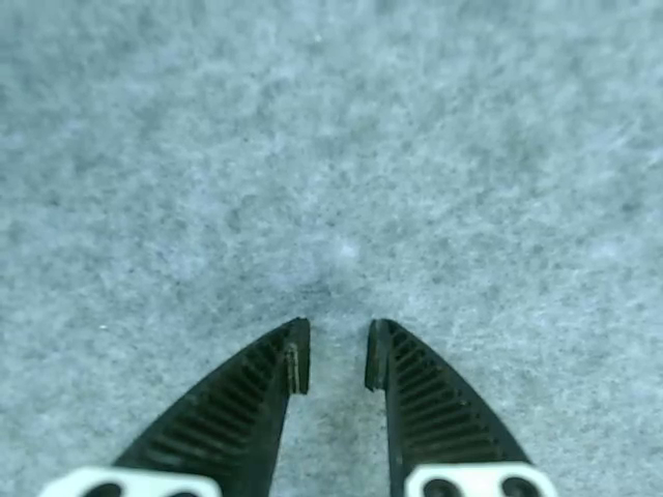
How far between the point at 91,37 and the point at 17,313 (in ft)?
0.244

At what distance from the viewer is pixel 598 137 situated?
100 millimetres

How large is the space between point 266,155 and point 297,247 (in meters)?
0.023

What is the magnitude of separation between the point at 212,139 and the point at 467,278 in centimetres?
6.8

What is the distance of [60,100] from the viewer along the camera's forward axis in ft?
0.325

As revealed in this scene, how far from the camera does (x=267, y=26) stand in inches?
3.62

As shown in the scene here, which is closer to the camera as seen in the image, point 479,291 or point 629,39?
point 629,39

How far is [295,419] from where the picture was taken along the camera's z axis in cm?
13.7

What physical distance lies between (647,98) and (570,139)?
17 mm

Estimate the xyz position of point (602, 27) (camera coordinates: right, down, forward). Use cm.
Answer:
(5.0, -4.3, 9.1)

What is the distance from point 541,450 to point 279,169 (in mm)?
112

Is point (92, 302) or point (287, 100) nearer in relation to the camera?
point (287, 100)

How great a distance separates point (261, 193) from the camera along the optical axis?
0.106 m

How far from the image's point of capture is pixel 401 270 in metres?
0.115

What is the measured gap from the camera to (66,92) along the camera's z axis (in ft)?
0.322

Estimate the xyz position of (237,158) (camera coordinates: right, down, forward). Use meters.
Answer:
(-0.023, -0.020, 0.103)

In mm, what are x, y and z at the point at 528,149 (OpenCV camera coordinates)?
(40, -22, 101)

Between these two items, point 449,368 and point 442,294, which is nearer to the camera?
point 449,368

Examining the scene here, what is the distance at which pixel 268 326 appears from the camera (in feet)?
0.400

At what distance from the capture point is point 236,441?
0.085 metres

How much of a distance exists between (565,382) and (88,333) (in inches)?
5.10
